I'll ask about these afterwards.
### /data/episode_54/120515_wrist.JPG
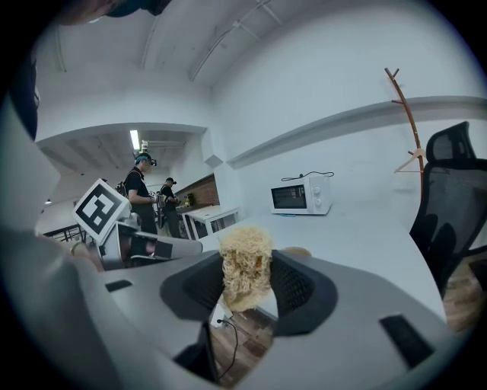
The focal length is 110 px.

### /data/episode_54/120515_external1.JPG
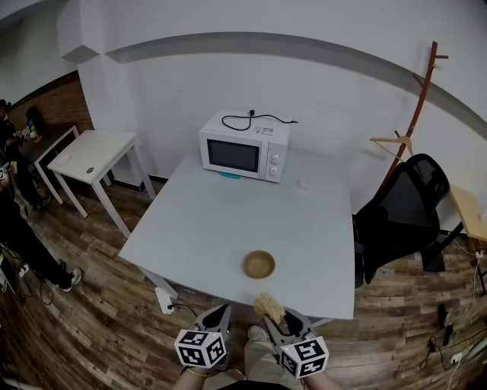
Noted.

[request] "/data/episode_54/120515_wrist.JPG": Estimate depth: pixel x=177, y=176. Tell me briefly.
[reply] 421.4 cm.
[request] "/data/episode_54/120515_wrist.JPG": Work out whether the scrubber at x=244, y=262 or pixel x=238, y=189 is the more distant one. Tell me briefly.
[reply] Pixel x=238, y=189, by depth.
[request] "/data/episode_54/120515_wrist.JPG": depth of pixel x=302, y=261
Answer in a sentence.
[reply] It's 7.2 cm away.
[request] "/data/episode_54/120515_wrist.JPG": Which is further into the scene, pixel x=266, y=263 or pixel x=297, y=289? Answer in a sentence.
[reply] The farther one is pixel x=266, y=263.
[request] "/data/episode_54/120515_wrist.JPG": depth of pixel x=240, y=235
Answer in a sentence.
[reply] That's 10.3 cm.
